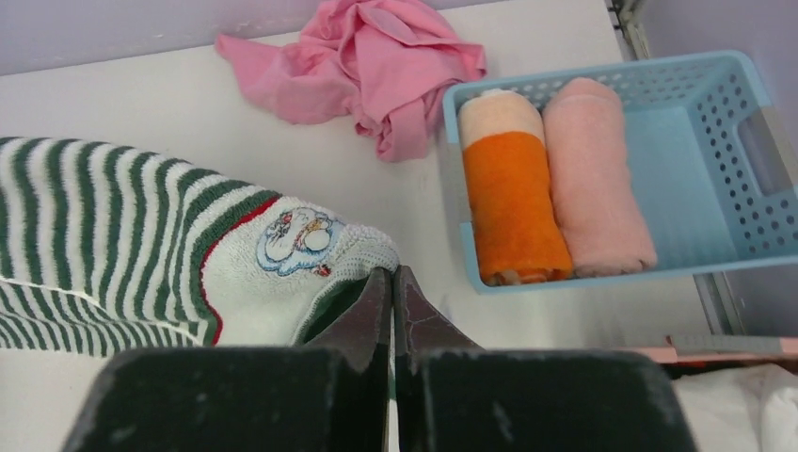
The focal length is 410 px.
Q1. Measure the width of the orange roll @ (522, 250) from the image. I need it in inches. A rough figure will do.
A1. 3

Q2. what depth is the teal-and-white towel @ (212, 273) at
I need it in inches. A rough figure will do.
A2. 6

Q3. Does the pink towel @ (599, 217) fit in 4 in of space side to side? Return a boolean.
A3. true

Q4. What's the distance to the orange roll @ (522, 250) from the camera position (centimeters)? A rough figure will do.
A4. 34

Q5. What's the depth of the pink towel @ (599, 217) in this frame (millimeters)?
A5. 347

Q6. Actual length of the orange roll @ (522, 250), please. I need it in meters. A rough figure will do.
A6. 0.19

